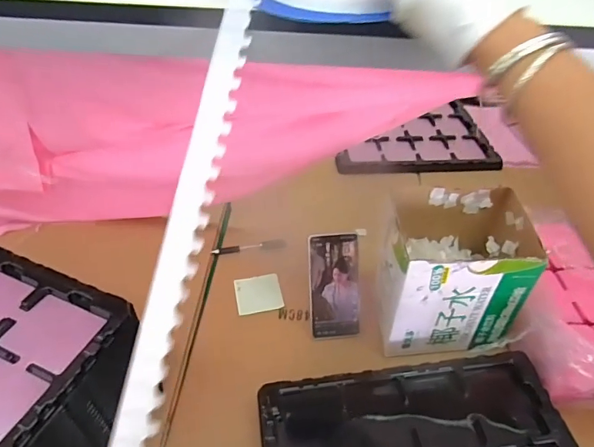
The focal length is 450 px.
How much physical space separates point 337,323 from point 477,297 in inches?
8.35

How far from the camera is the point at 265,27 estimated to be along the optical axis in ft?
1.300

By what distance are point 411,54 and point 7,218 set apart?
837 millimetres

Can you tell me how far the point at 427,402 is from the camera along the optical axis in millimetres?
663

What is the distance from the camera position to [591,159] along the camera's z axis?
300 mm

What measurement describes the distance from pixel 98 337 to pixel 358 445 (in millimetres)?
451

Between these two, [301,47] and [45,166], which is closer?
[301,47]

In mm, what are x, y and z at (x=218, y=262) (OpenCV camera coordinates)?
(-142, 71, 816)

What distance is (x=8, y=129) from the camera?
0.664 metres

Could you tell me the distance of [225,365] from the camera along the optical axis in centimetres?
69.7

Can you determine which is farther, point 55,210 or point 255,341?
point 55,210

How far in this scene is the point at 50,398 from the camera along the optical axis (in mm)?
430

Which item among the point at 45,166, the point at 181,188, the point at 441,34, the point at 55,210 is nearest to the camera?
the point at 441,34

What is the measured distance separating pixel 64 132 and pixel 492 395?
783 millimetres

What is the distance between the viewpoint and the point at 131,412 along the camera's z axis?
337 millimetres

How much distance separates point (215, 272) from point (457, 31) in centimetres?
59.0

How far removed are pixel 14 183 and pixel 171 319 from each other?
0.523 m

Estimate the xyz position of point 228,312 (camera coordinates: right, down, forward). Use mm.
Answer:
(-113, 146, 738)

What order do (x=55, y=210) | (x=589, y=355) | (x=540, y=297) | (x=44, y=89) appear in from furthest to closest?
1. (x=55, y=210)
2. (x=44, y=89)
3. (x=540, y=297)
4. (x=589, y=355)

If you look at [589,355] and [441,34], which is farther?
[589,355]

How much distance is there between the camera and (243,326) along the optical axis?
28.67 inches

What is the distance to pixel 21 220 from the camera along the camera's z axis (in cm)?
87.8

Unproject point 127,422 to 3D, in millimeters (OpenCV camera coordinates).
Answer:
(-127, 149, 335)
